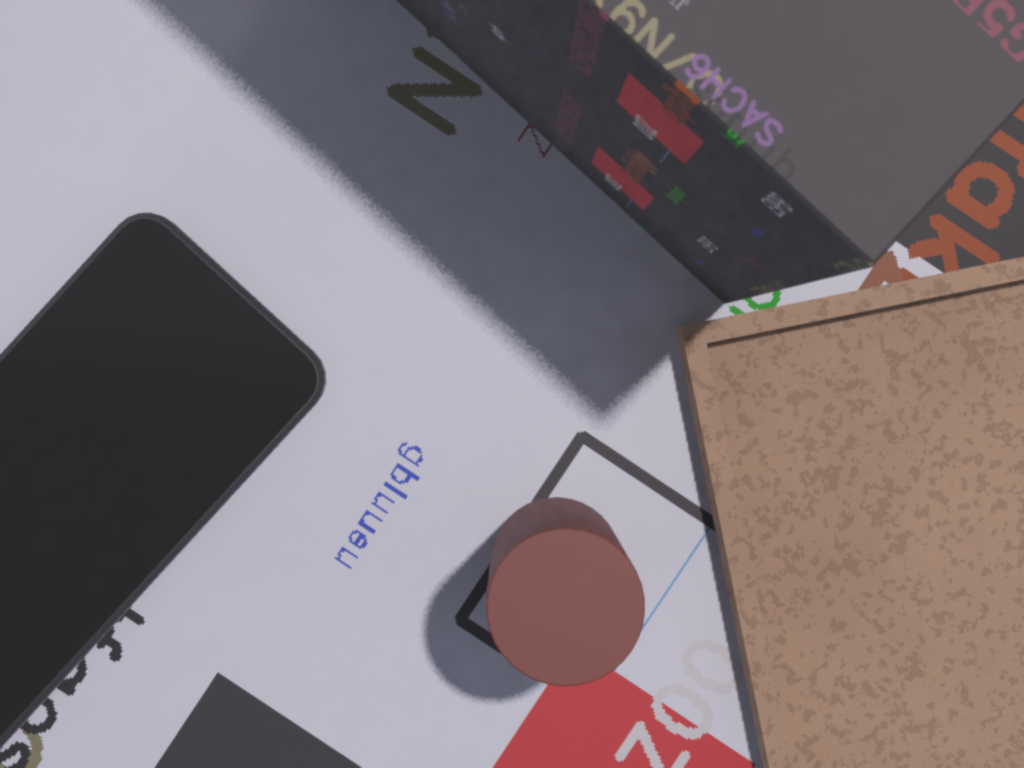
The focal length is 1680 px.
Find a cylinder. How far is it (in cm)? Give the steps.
Location: (562, 593)
Endpoints: (487, 591), (643, 591)
Size in pixels = 643 - 487 = 156 px
Physical size ≈ 3.8 cm
Depth = focal length * physical size / size in pixels = 1680 * 3.8 / 156 = 40.9 cm
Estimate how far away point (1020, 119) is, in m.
0.494
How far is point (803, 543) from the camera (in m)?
0.493
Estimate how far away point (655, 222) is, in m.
0.461
